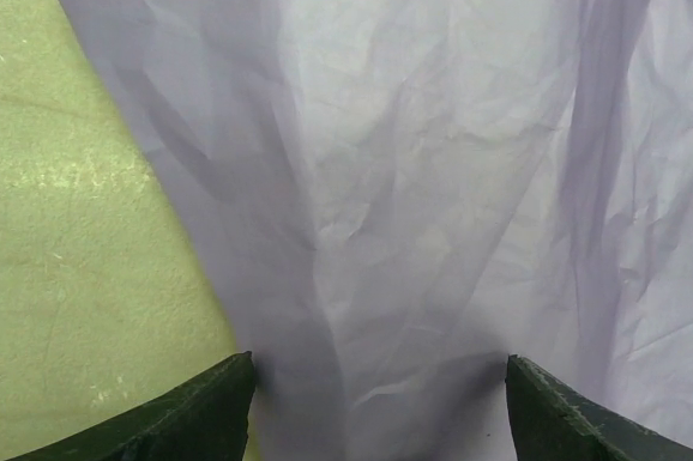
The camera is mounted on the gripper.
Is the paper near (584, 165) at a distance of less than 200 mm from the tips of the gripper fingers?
yes
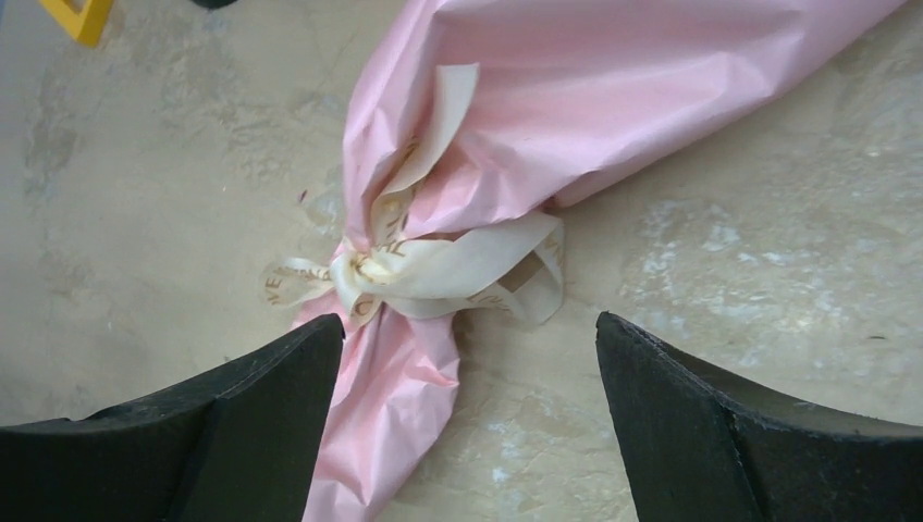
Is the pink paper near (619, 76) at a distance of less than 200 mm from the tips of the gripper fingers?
yes
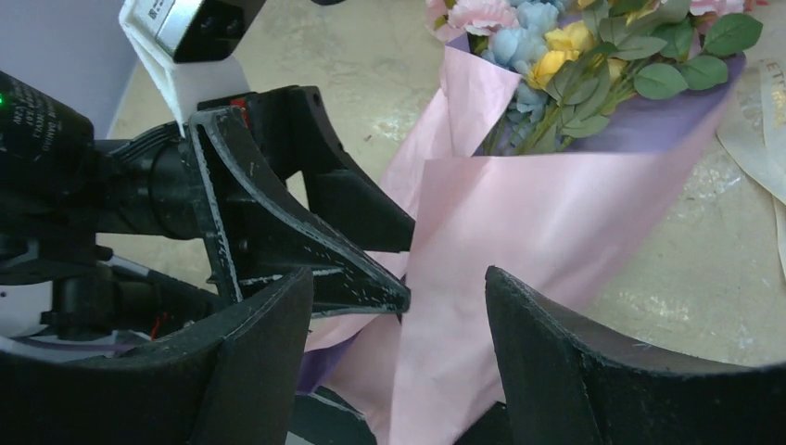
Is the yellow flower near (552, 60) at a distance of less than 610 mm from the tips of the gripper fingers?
yes
